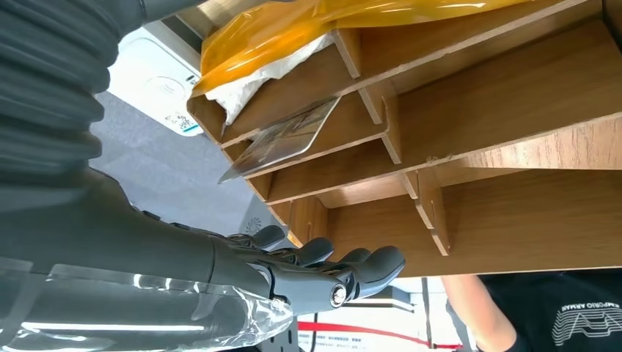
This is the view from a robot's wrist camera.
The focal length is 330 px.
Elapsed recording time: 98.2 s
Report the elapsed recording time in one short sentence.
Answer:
The elapsed recording time is 98.2 s.
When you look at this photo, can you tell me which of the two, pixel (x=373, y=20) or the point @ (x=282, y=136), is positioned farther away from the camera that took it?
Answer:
The point @ (x=282, y=136) is further.
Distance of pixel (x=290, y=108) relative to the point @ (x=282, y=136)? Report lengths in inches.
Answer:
Somewhere around 1.0 inches.
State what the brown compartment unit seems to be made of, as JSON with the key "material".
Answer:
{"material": "wood"}
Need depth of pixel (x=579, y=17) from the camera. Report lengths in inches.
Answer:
That's 5.8 inches.
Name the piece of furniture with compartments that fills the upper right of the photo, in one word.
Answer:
Shelf
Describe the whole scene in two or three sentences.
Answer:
A dark robotic hand and arm reach in from the left beside a brown unit divided into compartments. A yellow-orange plastic item and something white sit in the upper part of the unit, and a flat, clear sheet sticks out of one compartment. Part of a person in a black shirt is visible at the lower right.
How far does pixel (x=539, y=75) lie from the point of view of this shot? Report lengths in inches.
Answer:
It's 5.9 inches away.
